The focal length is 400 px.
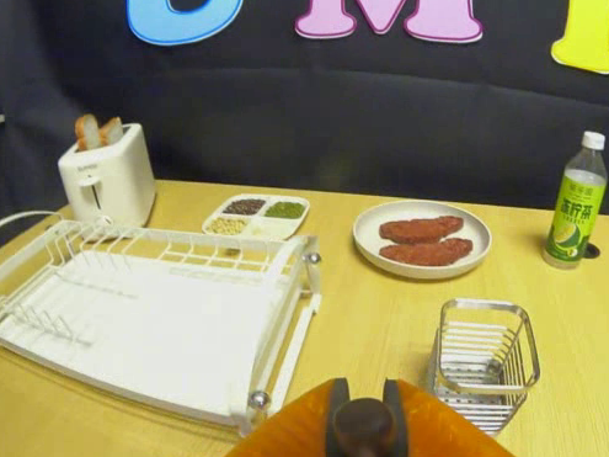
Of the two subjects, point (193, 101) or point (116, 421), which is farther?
point (193, 101)

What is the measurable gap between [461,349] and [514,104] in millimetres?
548

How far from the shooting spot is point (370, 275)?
1.654ft

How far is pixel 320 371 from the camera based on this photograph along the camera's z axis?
0.364m

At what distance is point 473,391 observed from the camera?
9.11 inches

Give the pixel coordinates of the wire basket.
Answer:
(484, 362)

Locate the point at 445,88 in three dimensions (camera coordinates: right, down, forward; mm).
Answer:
(245, -289, 645)

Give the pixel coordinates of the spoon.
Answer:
(364, 428)

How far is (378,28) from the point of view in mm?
610

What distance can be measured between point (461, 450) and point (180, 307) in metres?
0.415

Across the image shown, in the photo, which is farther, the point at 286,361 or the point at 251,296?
the point at 251,296

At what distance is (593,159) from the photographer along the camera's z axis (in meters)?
0.400

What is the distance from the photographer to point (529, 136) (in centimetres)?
66.0

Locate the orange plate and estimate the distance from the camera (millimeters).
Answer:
(458, 446), 87 millimeters

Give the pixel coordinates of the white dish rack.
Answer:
(138, 317)

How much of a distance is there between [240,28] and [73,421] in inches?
28.58

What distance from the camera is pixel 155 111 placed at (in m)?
0.772

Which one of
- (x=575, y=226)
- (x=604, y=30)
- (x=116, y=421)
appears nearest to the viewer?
(x=116, y=421)

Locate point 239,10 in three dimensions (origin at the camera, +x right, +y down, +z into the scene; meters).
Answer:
(-0.137, -0.454, 0.635)

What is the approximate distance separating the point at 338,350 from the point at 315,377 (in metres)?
0.045

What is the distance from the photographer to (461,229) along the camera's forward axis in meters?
0.564
